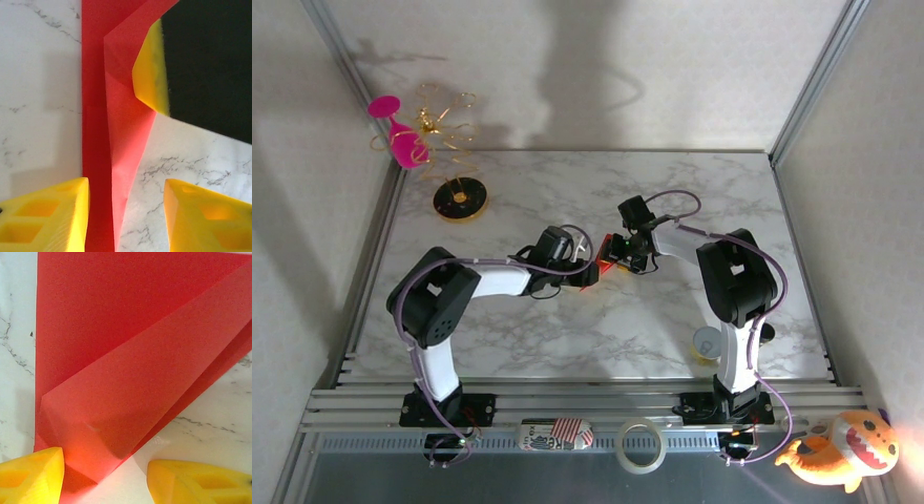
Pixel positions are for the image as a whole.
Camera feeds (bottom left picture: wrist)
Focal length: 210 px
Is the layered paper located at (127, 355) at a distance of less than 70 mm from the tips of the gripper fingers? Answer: Yep
